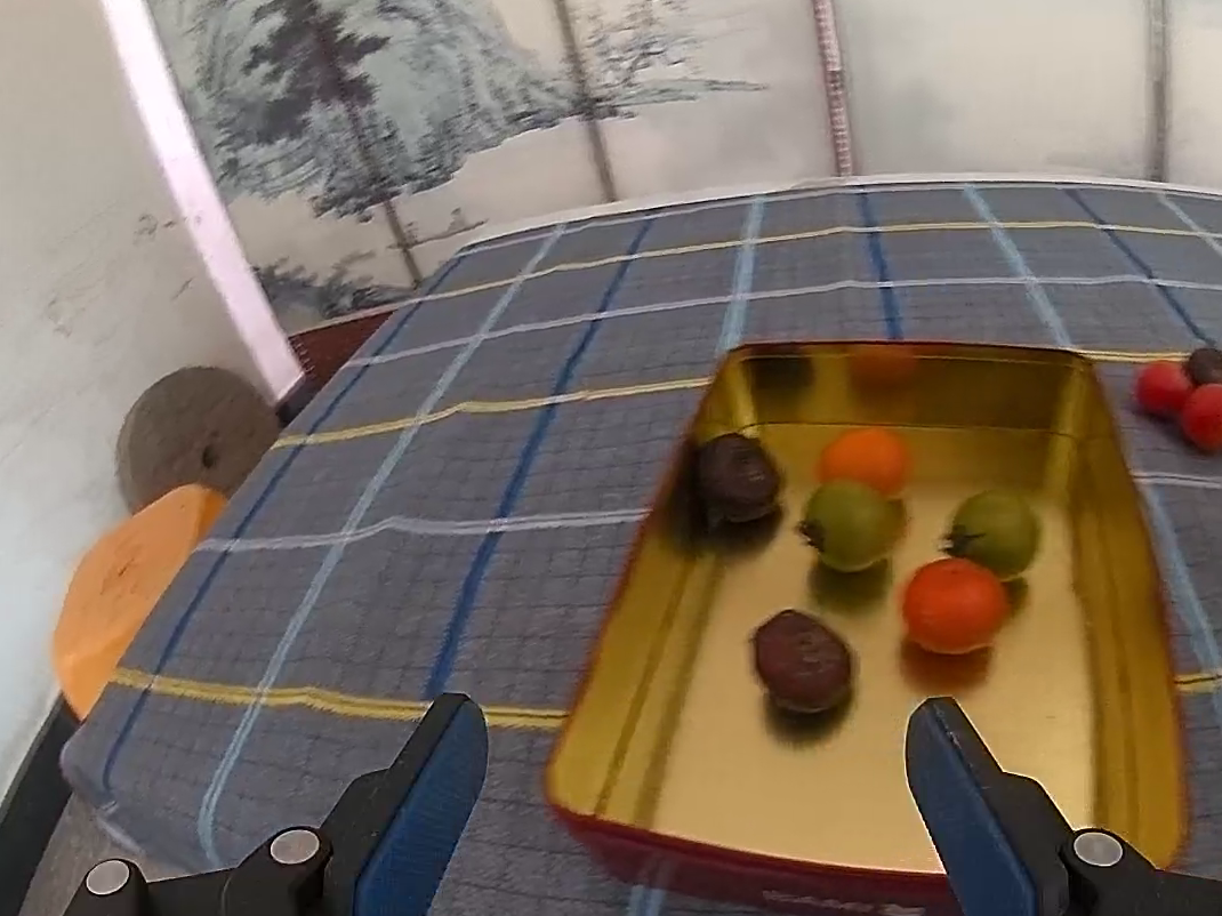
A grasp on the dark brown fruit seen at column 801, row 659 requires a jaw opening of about 0.03 m.
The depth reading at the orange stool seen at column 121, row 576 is 0.68 m.
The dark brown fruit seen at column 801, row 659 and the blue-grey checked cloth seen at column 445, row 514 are 0.22 m apart.
